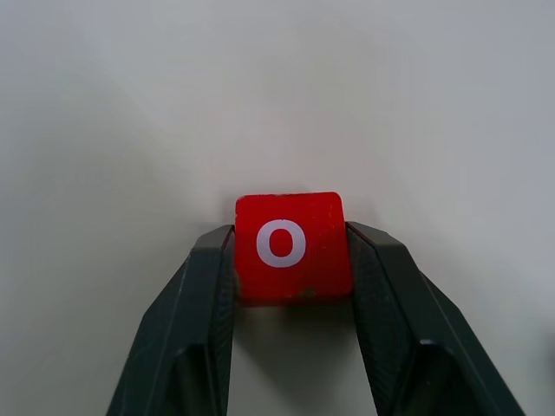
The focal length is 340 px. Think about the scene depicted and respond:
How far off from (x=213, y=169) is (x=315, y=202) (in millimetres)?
37

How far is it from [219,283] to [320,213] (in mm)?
38

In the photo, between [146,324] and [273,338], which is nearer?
[146,324]

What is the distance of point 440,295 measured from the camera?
6.6 centimetres

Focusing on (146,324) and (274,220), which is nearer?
(146,324)

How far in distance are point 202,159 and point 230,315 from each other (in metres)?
0.056

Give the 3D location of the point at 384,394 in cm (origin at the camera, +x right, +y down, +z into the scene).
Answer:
(2.3, 3.7, 6.8)

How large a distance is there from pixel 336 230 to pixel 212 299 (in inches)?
1.67

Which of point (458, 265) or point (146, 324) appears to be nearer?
point (146, 324)

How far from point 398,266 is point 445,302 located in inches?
0.42

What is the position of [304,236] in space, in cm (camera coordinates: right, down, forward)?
(0.9, 0.8, 9.3)

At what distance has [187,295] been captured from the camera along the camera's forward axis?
6.5 cm

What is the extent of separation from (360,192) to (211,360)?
72 mm

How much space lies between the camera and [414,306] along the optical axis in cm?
6.2

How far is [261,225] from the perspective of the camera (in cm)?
9.5

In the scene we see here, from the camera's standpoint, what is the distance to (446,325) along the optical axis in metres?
0.060

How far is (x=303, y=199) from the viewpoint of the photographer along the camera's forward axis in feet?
0.320

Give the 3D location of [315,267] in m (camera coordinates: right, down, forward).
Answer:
(0.011, 0.016, 0.090)

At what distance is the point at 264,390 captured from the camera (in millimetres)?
90

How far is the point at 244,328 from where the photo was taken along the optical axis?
0.099 meters

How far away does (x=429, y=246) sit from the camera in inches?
4.13
